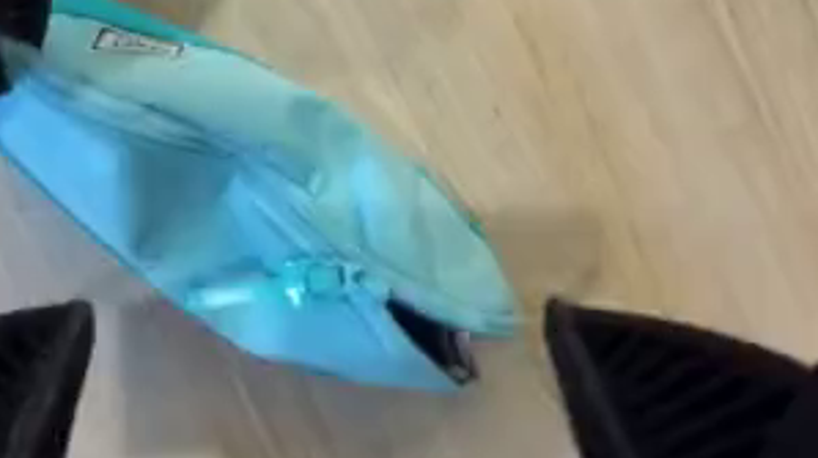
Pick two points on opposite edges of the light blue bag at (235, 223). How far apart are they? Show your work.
Physical size ≈ 9.5 cm
Opposite edges: (177, 303), (325, 103)
Size in pixels = sqrt((325 - 177)^2 + (303 - 103)^2) = 249 px
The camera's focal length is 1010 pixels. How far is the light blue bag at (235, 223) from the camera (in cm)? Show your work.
Depth = focal length * physical size / size in pixels = 1010 * 9.5 / 249 = 38.5 cm
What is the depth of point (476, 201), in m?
0.432
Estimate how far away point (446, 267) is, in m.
0.361
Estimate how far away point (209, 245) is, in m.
0.372
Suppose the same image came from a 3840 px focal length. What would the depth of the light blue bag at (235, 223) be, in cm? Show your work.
Depth = focal length * physical size / size in pixels = 3840 * 9.5 / 249 = 146.5 cm
